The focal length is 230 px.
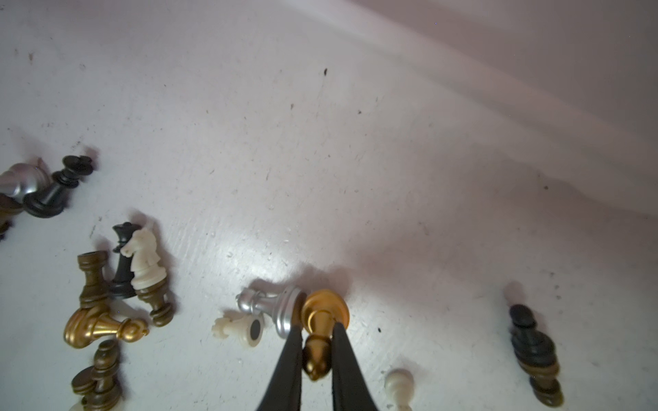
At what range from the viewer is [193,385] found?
159 mm

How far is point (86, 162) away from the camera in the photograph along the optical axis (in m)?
0.144

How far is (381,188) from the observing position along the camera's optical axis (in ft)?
0.404

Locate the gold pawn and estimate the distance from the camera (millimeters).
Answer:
[322,312], 107 millimeters

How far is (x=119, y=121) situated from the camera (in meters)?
0.142

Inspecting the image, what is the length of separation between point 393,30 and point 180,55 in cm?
11.7

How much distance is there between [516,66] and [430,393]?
166 mm

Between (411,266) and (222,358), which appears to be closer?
(411,266)

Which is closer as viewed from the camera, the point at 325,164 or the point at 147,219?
the point at 325,164

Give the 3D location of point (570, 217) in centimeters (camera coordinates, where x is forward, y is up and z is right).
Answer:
(11.1, -0.6, 12.2)

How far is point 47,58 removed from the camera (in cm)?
14.5

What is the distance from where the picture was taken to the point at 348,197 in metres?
0.126

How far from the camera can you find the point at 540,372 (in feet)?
0.352

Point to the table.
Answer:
[356,142]

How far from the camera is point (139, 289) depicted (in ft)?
0.448

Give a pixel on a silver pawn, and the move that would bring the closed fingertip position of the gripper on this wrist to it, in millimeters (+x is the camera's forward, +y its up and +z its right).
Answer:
(271, 306), offset (36, -3, -27)

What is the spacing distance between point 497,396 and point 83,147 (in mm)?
286

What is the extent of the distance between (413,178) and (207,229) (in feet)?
0.404

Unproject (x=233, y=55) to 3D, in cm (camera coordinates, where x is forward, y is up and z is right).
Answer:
(12.6, 7.6, -4.6)
